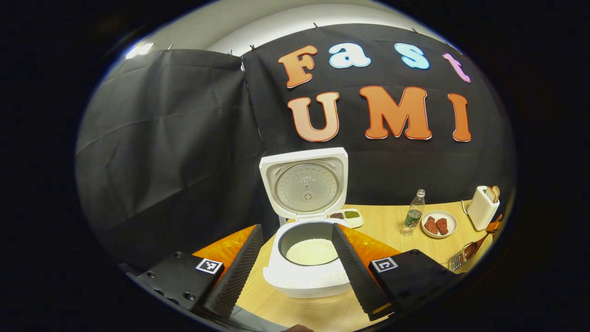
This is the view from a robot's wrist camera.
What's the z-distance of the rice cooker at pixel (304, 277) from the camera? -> About 22.8 centimeters from the camera.
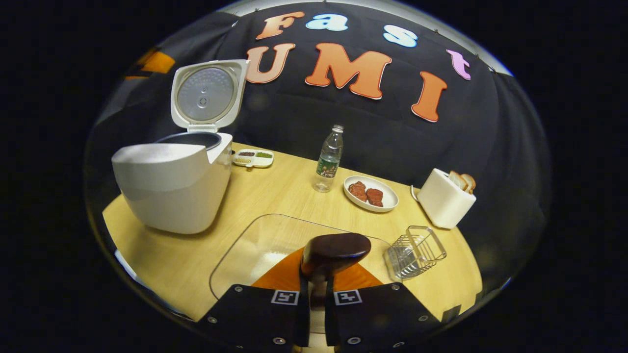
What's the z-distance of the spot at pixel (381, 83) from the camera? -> About 52.1 centimeters from the camera.
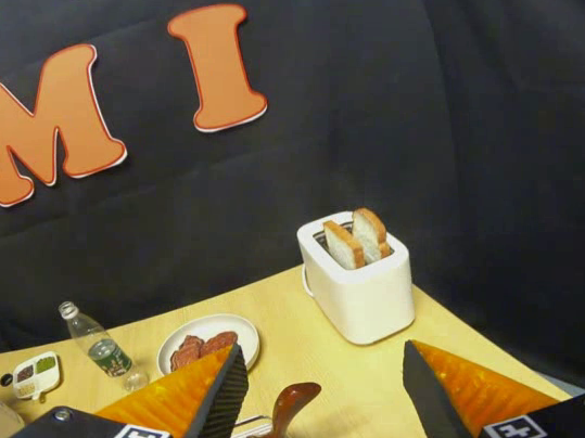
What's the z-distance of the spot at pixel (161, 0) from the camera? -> About 54.7 centimeters from the camera.
